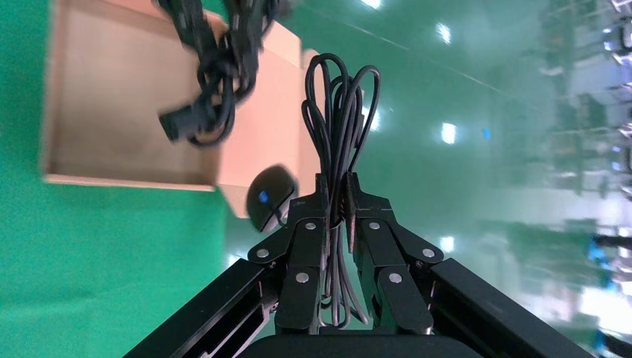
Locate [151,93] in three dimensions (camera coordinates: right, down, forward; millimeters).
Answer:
(-224, -120, 436)

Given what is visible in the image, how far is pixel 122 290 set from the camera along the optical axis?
0.408 metres

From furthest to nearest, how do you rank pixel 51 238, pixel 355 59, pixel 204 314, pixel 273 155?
1. pixel 355 59
2. pixel 273 155
3. pixel 51 238
4. pixel 204 314

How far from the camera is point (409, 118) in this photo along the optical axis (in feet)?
2.615

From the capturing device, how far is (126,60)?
418 millimetres

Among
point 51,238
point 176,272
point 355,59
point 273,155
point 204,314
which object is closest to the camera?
point 204,314

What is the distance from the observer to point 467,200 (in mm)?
958

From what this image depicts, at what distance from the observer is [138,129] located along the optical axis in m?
0.425

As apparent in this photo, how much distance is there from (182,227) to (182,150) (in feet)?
0.358

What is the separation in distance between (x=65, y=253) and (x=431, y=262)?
0.435 meters

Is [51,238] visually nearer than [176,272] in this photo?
Yes

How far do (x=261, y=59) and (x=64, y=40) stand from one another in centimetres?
25.5

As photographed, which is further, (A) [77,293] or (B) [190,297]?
(B) [190,297]

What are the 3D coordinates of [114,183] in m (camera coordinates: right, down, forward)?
(-0.230, 0.000, 0.365)

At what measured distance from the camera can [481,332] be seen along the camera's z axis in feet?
0.266

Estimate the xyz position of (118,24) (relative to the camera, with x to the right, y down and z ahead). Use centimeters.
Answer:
(-25.7, -20.4, 41.4)

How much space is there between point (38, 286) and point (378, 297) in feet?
1.428

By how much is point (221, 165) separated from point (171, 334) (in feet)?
1.381

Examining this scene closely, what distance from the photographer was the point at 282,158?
1.824 ft

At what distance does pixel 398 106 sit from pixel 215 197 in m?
0.494

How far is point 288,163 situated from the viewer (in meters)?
0.566

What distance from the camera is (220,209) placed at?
49.1 cm

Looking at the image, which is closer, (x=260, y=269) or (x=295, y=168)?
(x=260, y=269)
